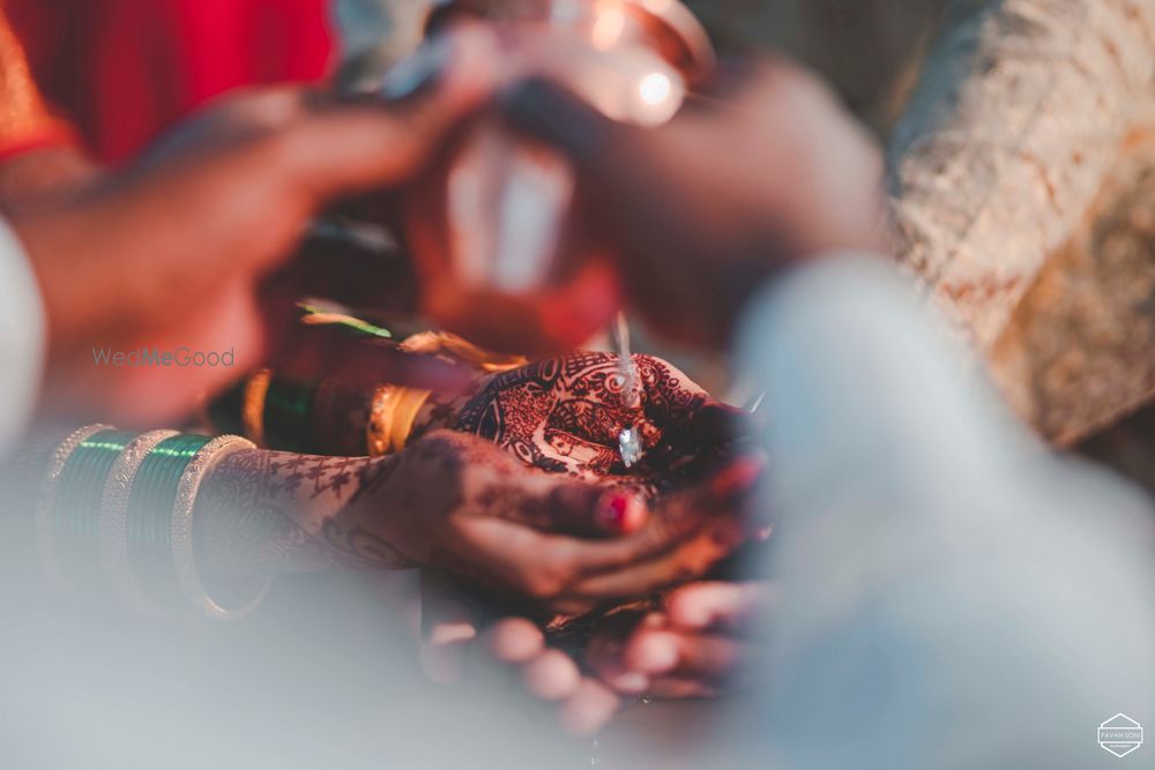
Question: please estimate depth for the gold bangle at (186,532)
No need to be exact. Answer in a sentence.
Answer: From the lens, the gold bangle at (186,532) is about 36 centimetres away.

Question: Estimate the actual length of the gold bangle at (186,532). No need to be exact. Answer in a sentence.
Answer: The longest measurement of the gold bangle at (186,532) is around 6 centimetres.

